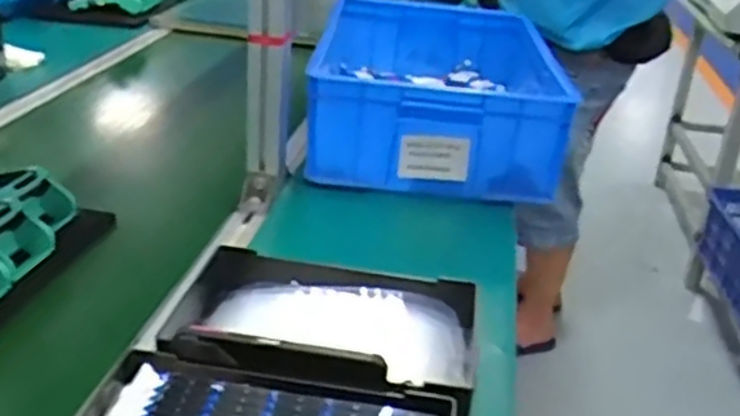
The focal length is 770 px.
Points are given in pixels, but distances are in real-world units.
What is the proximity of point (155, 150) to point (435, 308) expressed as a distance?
1.309 meters

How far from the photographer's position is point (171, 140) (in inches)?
73.27

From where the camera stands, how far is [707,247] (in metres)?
2.113

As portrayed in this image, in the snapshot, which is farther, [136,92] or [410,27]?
[136,92]

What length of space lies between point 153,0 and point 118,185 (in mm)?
488

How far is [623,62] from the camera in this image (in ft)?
5.345

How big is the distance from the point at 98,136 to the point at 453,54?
92.0 cm

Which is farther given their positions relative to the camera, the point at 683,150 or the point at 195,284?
the point at 683,150

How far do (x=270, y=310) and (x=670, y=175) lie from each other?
235.0 centimetres

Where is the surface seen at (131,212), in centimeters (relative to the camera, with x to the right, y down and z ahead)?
(-59.8, 1.1, 194.9)

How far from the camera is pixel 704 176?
2.733 meters

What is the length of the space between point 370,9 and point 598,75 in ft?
1.936

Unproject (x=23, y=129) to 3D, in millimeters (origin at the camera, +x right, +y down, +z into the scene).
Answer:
(-814, -184, 1833)

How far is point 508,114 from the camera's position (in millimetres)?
938

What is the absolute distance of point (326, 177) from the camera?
101.4cm

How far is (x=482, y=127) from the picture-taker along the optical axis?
0.962 m

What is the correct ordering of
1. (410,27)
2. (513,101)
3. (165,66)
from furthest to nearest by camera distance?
1. (165,66)
2. (410,27)
3. (513,101)

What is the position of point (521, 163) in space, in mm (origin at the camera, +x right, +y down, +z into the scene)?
(187, -55, 953)

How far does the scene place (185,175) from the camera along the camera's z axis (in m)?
1.938

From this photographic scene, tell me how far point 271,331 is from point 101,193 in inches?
55.20

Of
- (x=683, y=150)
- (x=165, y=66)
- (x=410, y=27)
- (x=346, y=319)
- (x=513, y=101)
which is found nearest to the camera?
(x=346, y=319)

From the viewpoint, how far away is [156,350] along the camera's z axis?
23.77 inches

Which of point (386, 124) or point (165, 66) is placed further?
point (165, 66)
